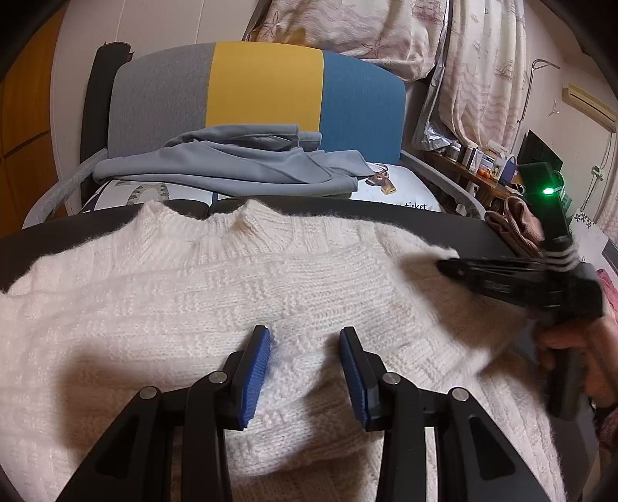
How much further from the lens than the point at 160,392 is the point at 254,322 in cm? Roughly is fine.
6 cm
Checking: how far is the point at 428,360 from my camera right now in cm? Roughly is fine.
12 cm
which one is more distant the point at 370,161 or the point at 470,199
The point at 370,161
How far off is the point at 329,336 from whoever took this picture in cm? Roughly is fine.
13 cm
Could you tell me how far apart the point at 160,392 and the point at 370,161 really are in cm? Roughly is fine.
95 cm
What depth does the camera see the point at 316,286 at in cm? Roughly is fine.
15 cm
